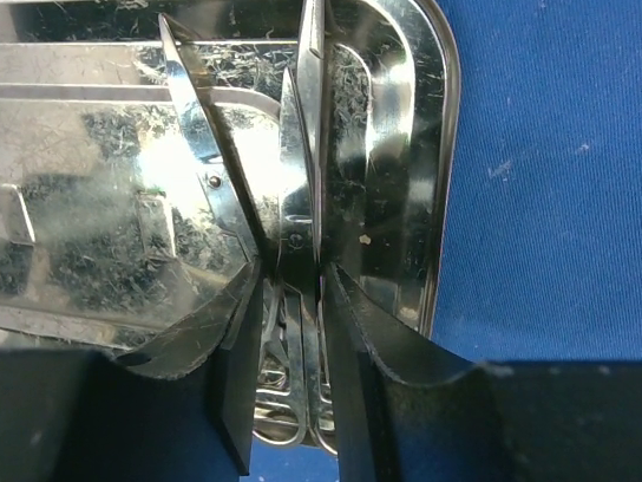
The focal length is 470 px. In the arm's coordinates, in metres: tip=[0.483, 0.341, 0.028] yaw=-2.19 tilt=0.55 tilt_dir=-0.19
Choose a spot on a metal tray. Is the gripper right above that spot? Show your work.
Metal tray: at (63, 222)
Spot straight below the gripper: (291, 273)
Error right in the picture ≈ -0.089 m
Error up in the picture ≈ 0.008 m
Picture right, in the arm's axes = (cos(yaw), sin(yaw)) = (cos(-2.19), sin(-2.19)) = (-0.580, -0.814)
Picture up, in the arm's axes = (-sin(yaw), cos(yaw)) = (0.814, -0.580)
Move = error right × picture right + error up × picture up = -0.089 × (-0.580, -0.814) + 0.008 × (0.814, -0.580) = (0.058, 0.068) m
Goal = tip + move = (0.483, 0.341) + (0.058, 0.068) = (0.541, 0.409) m
Distance to move = √(0.058² + 0.068²) = 0.089 m
Lined up (within 0.02 m)? 0.089 ≥ 0.02, so no
